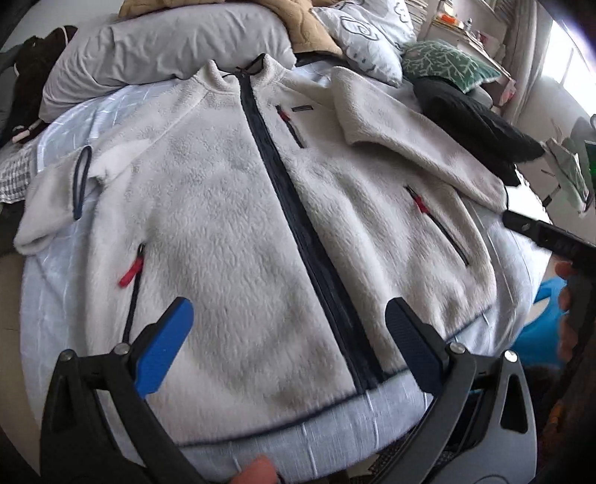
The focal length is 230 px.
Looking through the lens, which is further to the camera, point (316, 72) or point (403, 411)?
point (316, 72)

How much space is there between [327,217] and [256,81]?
36.9 cm

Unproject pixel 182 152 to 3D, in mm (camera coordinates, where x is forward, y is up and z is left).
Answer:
(308, 130, 163)

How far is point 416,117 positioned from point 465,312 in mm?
352

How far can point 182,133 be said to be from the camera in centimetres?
33.3

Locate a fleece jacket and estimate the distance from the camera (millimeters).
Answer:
[231, 223], 240 millimeters

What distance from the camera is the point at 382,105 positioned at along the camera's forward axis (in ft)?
1.14

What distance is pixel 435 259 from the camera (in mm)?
242

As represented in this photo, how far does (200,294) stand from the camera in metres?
0.20

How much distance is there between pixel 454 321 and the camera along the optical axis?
0.19 meters

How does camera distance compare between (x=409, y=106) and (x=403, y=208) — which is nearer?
(x=403, y=208)

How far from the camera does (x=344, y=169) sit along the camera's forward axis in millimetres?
306

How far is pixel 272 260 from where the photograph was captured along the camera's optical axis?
0.22 metres

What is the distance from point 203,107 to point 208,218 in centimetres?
28.0

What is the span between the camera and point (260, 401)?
0.478 ft

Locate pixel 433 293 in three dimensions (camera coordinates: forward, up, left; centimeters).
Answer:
(21.3, -6.3, -16.1)

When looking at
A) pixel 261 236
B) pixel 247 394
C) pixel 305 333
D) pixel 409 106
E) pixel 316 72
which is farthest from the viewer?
pixel 316 72

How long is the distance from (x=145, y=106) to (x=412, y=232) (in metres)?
0.55
